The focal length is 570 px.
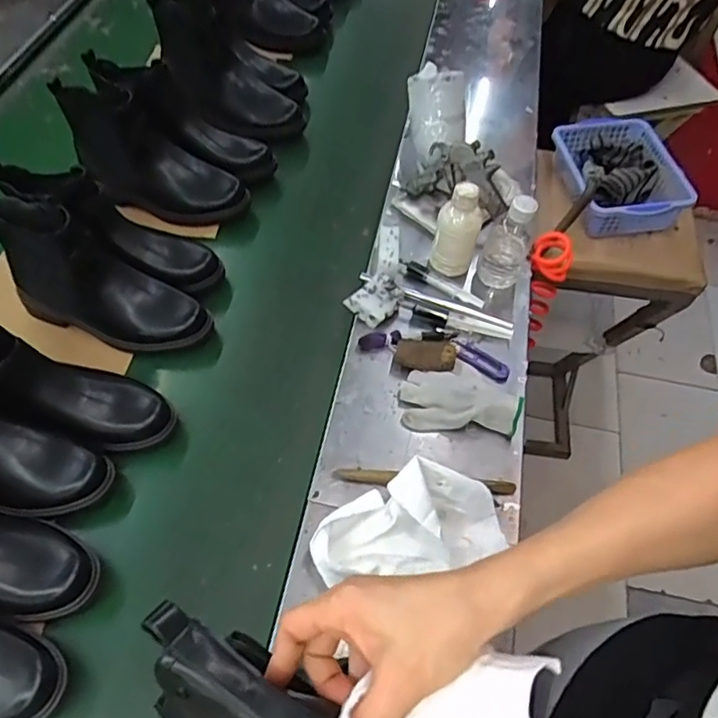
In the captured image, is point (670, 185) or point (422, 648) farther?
point (670, 185)

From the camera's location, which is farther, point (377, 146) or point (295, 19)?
point (295, 19)

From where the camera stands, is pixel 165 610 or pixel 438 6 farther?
pixel 438 6

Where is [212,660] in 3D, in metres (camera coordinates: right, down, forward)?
(-0.080, 0.164, 0.307)

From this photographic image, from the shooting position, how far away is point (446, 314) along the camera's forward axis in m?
0.772

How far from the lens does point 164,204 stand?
906mm

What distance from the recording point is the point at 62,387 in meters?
0.638

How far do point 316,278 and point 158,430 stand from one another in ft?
1.045

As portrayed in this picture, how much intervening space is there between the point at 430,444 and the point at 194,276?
0.396 meters

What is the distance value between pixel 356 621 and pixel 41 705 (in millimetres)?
395

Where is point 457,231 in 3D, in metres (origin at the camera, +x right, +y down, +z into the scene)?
(0.129, -0.167, 0.764)

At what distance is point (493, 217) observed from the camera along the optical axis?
2.777 feet

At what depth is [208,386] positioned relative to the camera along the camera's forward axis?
756 mm

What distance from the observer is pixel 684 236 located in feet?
3.173

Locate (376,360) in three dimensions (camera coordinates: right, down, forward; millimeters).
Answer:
(23, 2, 742)

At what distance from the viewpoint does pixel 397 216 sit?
0.877 metres

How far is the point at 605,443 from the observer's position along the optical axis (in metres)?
1.649

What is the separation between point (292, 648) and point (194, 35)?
101.2 centimetres

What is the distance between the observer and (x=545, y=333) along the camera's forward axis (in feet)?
4.454

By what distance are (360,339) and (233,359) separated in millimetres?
184

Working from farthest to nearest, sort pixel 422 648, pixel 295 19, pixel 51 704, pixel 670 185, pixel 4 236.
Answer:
pixel 295 19
pixel 670 185
pixel 4 236
pixel 51 704
pixel 422 648

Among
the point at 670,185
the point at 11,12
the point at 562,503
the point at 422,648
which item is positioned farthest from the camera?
the point at 562,503

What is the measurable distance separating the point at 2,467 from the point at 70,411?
0.090 meters
